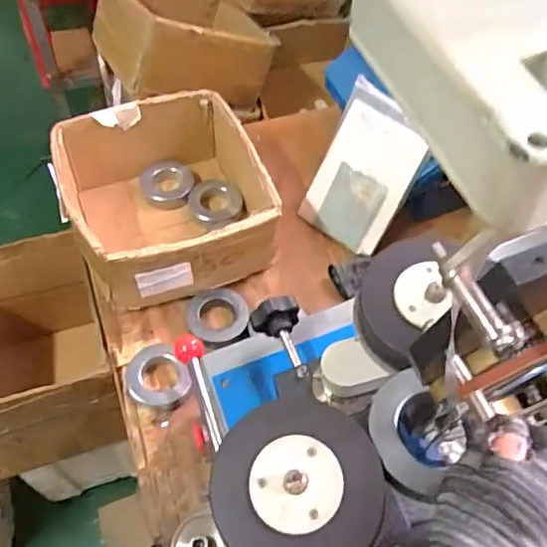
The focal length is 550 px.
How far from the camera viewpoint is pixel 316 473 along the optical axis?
1.392 feet

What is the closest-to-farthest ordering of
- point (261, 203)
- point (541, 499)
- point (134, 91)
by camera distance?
point (541, 499), point (261, 203), point (134, 91)

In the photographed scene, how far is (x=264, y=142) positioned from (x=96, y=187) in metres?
0.38

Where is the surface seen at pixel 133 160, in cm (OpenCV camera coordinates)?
(-27.8, -22.4, 109.5)

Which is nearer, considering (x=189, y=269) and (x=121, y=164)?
(x=189, y=269)

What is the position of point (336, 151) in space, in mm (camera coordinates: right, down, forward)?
(121, -233, 1054)

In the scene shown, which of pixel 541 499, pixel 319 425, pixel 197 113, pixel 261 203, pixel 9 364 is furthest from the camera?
pixel 9 364

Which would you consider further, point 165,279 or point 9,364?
point 9,364

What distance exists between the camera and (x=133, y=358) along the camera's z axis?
0.89 meters

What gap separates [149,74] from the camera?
3.861ft

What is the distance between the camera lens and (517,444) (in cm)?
38.3

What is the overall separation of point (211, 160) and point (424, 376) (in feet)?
2.73

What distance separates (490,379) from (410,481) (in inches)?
4.61

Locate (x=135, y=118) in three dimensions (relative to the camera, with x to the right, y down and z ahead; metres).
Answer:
(-0.255, -0.286, 1.019)

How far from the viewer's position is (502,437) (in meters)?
0.39

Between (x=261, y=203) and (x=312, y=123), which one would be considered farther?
(x=312, y=123)

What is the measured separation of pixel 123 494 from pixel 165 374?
625 millimetres

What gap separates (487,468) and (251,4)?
130.3 centimetres

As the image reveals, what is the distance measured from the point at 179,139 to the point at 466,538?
2.936 feet

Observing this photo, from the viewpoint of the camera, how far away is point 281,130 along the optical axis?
1292 millimetres

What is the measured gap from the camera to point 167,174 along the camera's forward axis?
1114mm

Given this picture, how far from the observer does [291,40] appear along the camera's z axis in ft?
4.99

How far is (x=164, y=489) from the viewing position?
806 millimetres
